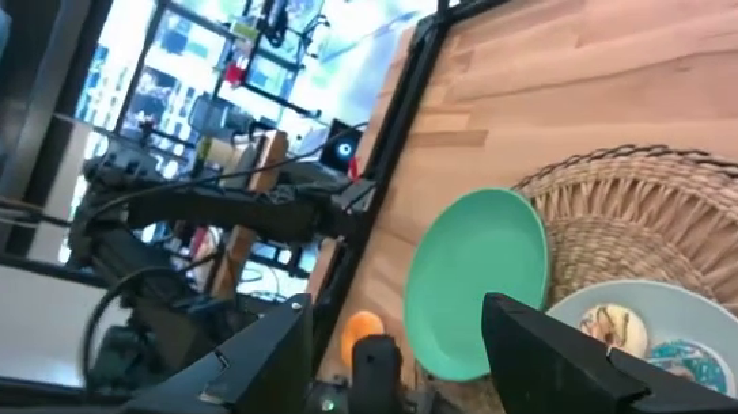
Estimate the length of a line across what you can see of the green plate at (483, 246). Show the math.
True size ~ 19.8 cm
Edge pixels: (414, 353), (533, 209)
Apparent size = sqrt((533 - 414)**2 + (353 - 209)**2) = 187 px
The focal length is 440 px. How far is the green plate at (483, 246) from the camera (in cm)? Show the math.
Distance = focal length * true size / apparent size = 440 * 19.8 / 187 = 46.6 cm
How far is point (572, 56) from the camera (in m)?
0.459
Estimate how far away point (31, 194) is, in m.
3.632
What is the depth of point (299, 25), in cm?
392.9
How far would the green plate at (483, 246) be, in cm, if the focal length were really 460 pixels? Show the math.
Distance = focal length * true size / apparent size = 460 * 19.8 / 187 = 48.7 cm
